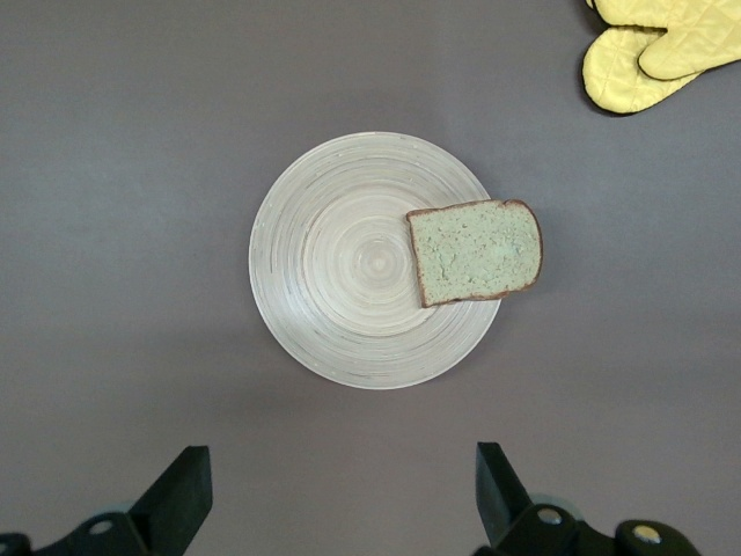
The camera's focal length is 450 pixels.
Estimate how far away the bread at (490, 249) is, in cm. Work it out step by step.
Real size ≈ 13.9 cm
Opposite edges: (416, 260), (541, 242)
Apparent size = √((541 − 416)² + (260 − 242)²) = 126 px
Depth = focal length × real size ÷ apparent size = 450 × 13.9 ÷ 126 = 49.6 cm
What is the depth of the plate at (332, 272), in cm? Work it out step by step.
Real size ≈ 30.2 cm
Opposite edges: (357, 133), (385, 389)
Apparent size = √((385 − 357)² + (389 − 133)²) = 258 px
Depth = focal length × real size ÷ apparent size = 450 × 30.2 ÷ 258 = 52.7 cm
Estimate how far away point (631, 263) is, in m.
0.539
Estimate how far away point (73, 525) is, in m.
0.612
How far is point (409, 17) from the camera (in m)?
0.533
